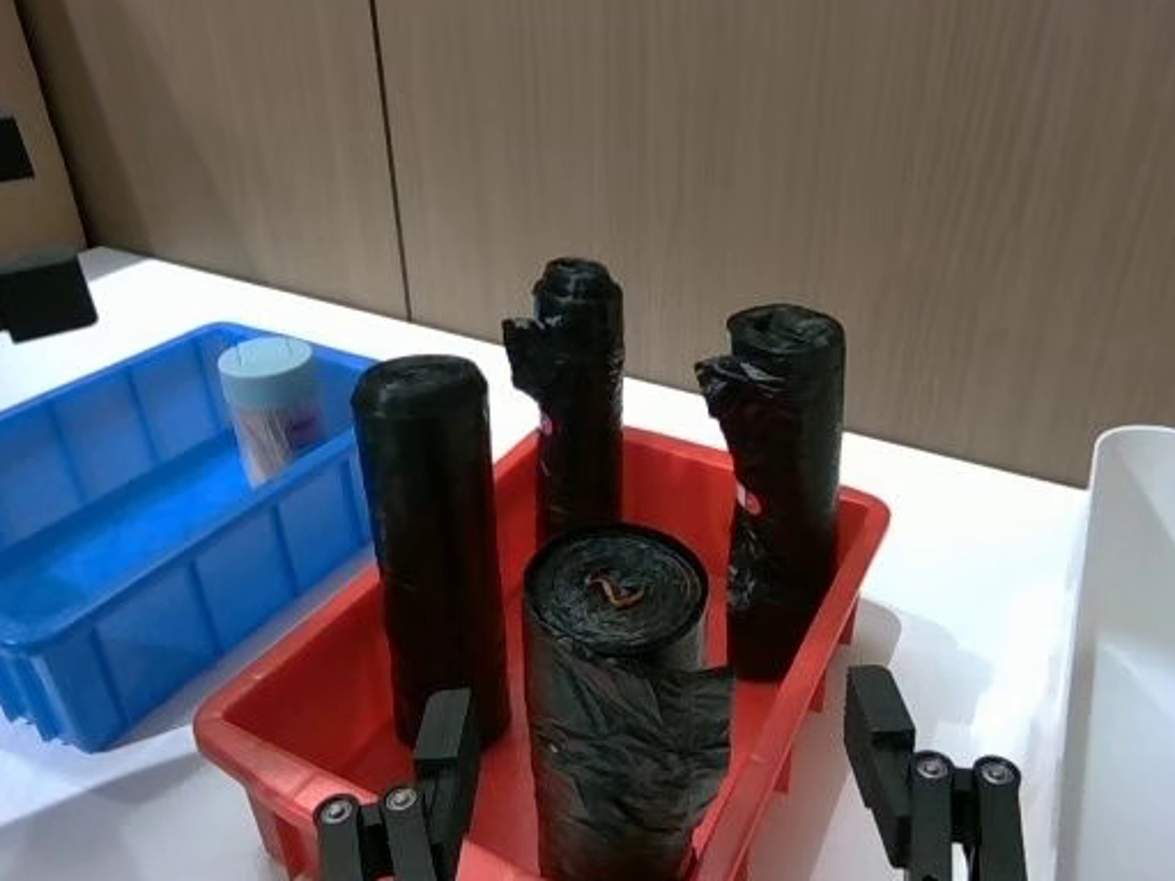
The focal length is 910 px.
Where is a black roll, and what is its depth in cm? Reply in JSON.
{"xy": [421, 419], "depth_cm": 29.2}
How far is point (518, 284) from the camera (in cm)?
67.7
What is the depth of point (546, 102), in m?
0.599
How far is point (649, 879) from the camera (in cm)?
24.2
